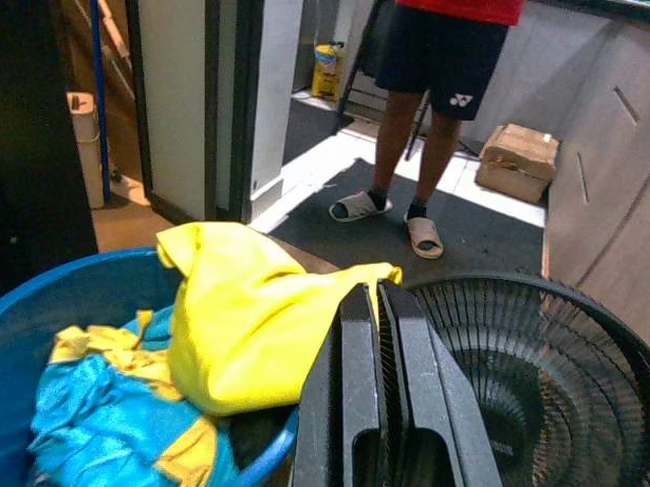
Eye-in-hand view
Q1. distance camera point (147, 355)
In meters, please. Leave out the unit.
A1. 0.495

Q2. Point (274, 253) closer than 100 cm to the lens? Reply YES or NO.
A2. YES

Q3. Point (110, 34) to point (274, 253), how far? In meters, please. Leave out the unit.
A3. 1.189

